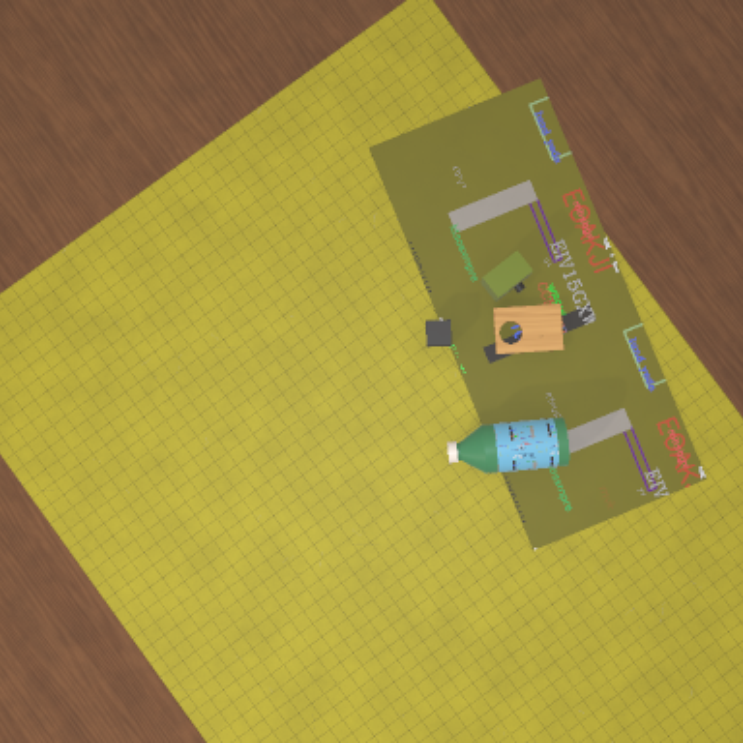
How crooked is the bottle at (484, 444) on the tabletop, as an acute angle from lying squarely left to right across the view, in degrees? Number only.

5

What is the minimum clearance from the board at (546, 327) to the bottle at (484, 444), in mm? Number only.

100

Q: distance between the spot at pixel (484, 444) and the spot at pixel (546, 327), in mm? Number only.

201

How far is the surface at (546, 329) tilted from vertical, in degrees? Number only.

89

